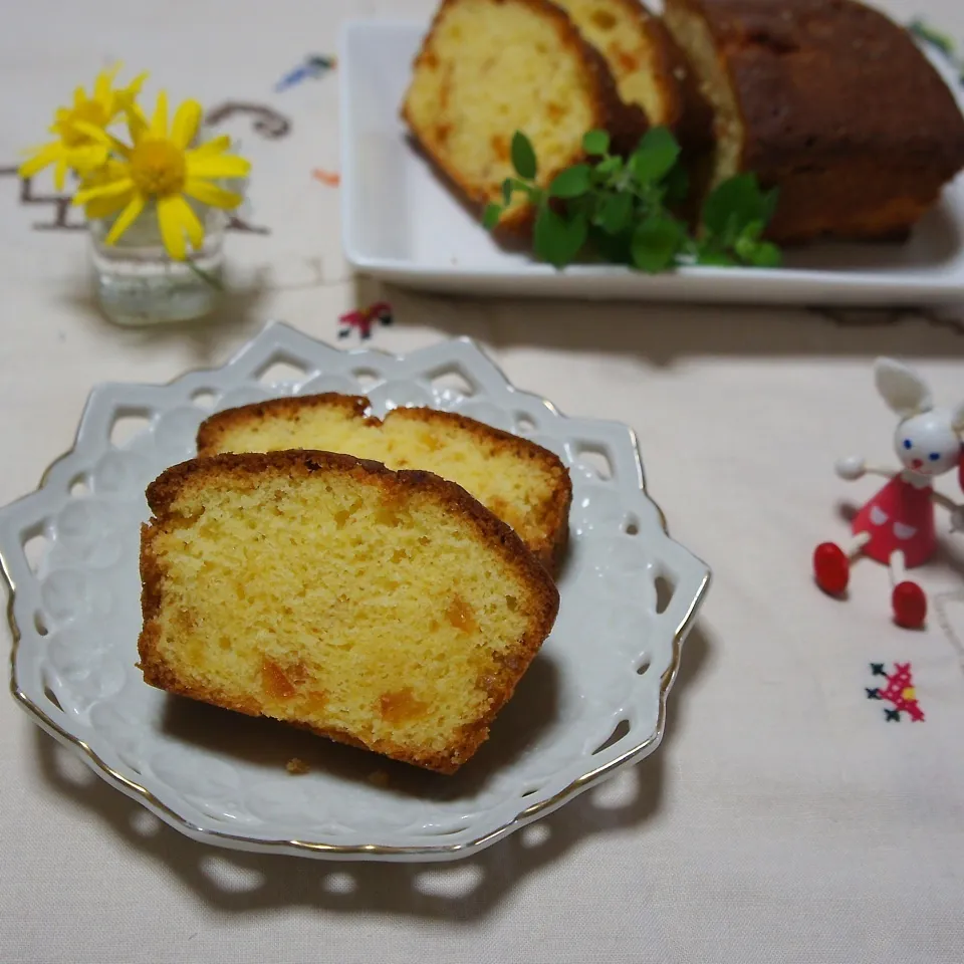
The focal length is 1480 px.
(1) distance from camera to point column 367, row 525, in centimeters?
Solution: 31.2 centimeters
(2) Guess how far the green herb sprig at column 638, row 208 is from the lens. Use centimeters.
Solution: 41.3 centimeters
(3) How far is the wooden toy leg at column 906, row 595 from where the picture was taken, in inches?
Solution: 14.0 inches
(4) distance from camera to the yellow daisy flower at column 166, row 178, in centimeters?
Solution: 38.8 centimeters
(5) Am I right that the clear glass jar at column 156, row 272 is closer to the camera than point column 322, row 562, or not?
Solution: nope
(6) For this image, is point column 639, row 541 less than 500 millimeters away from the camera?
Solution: yep
